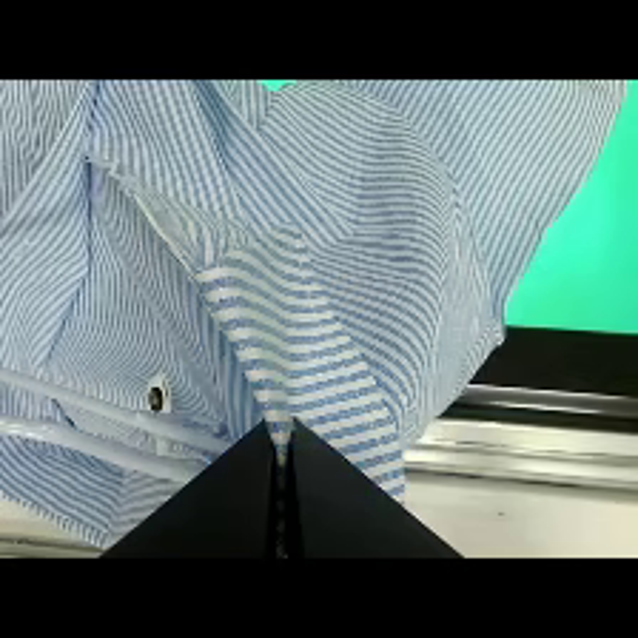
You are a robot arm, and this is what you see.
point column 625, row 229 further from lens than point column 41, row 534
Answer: No.
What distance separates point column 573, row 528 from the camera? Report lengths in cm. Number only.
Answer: 44.1
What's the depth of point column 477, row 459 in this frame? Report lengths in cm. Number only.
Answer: 44.2
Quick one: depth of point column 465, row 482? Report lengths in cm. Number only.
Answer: 44.7
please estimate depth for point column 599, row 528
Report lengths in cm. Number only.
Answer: 43.8
